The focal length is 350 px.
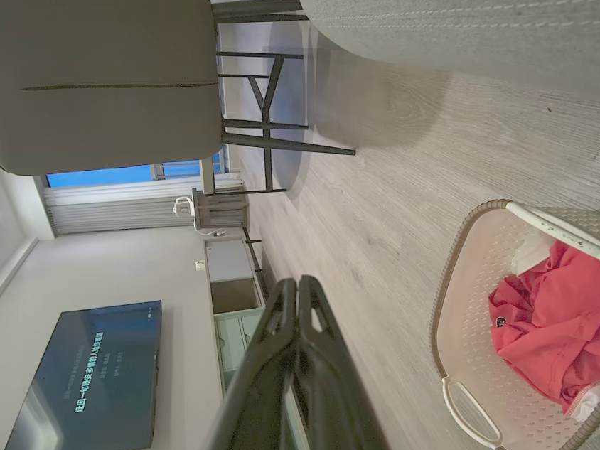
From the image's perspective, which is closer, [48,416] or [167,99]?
[167,99]

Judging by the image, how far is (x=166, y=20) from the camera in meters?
0.813

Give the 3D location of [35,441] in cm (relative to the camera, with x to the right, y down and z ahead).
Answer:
(-131.7, 107.9, 167.6)

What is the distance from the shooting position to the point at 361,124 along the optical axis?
1049 mm

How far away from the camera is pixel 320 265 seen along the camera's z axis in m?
1.540

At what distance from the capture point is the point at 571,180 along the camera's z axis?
46.8 cm

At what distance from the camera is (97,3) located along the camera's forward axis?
2.422ft

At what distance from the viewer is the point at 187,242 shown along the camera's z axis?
3370 mm

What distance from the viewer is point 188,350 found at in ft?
7.440

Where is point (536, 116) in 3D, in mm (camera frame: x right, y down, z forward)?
(342, -157, 508)

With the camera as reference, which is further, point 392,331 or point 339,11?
point 392,331

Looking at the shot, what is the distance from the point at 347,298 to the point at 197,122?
78.3 centimetres

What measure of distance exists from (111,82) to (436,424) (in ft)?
3.579

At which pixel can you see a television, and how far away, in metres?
[87, 384], 1.968 metres

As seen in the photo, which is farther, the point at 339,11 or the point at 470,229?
the point at 470,229

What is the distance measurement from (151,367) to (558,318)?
216.7cm

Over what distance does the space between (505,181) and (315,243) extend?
1.069m

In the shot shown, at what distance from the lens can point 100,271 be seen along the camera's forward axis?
298.9 cm
